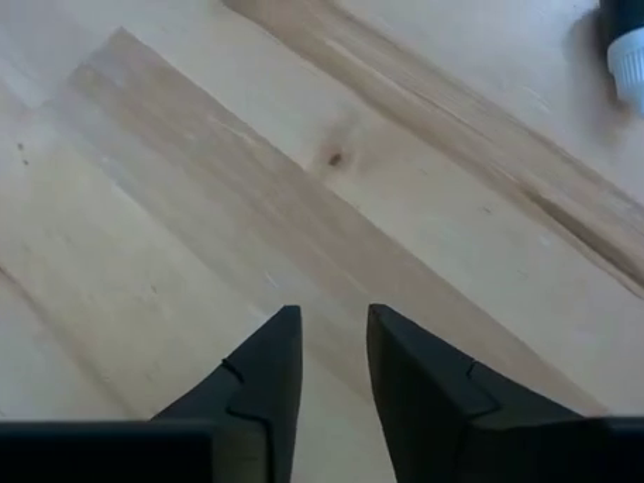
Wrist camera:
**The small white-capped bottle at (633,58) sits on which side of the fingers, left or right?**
right

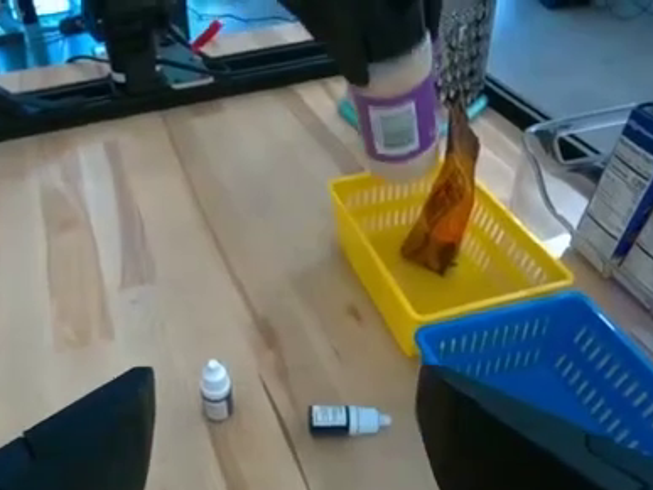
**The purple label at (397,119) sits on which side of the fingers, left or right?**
right

